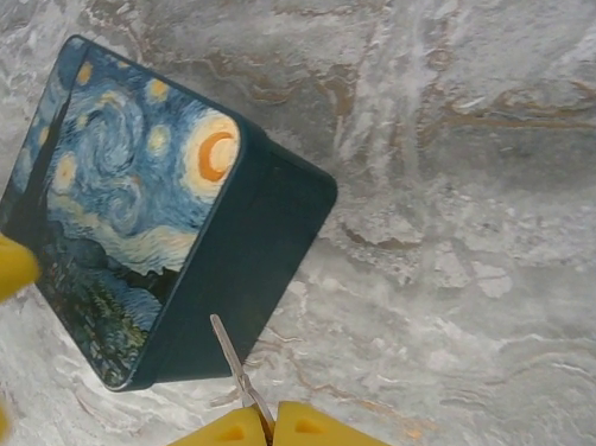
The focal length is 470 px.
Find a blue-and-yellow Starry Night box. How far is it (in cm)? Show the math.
Position in the image: (162, 214)
Opposite edges: (83, 354), (209, 101)
Size in the image = √((209 − 83)² + (354 − 101)²) = 283 px
True size ≈ 12.7 cm
Distance from the camera = focal length × true size / size in the image = 470 × 12.7 / 283 = 21.1 cm
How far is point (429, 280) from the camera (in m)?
0.197
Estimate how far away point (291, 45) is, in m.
0.263
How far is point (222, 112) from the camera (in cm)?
18.0
